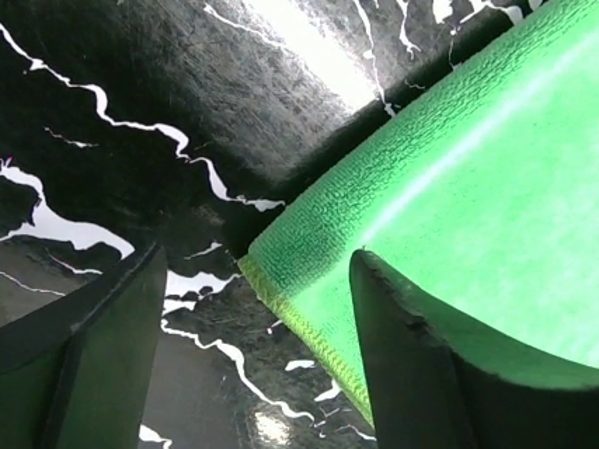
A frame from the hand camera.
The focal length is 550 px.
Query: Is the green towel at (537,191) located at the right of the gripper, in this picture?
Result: Yep
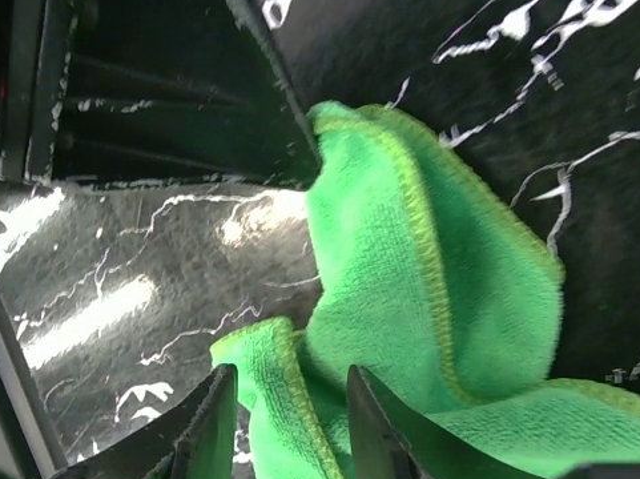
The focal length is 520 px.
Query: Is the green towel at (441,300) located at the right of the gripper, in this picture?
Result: Yep
